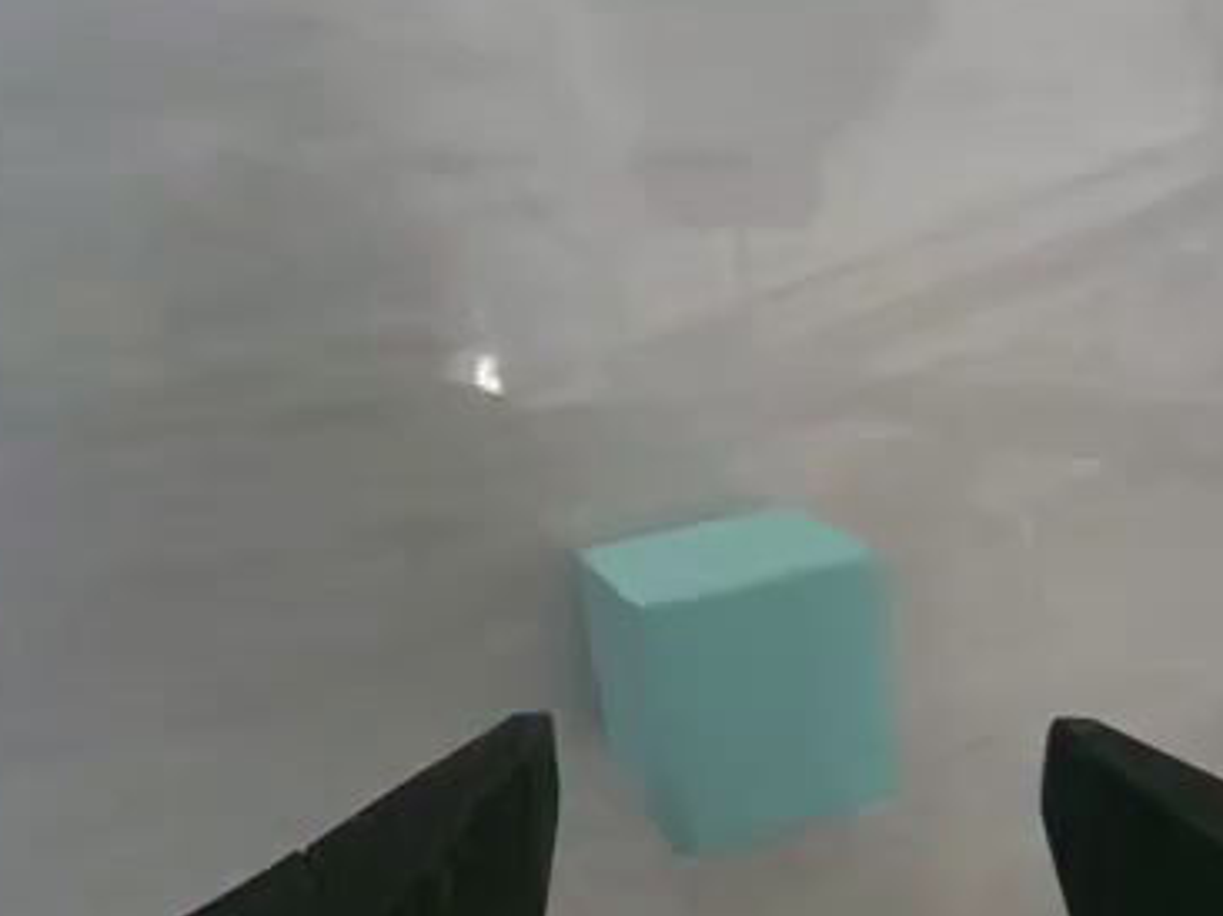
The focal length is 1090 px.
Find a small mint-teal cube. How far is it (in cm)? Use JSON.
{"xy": [743, 673], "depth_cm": 11.6}
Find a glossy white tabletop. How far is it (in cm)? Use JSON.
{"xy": [131, 463], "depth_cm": 11.7}
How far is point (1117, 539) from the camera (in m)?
0.168
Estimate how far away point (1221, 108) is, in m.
0.158
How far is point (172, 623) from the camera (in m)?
0.122
